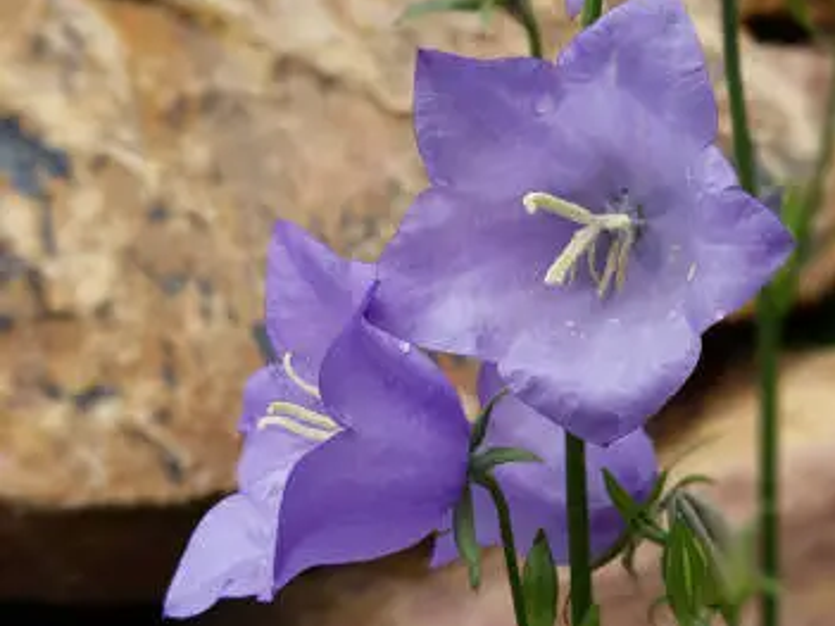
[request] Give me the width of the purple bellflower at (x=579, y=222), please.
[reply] Roughly 4.6 centimeters.
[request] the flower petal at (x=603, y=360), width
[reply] I'd say 2.0 centimeters.
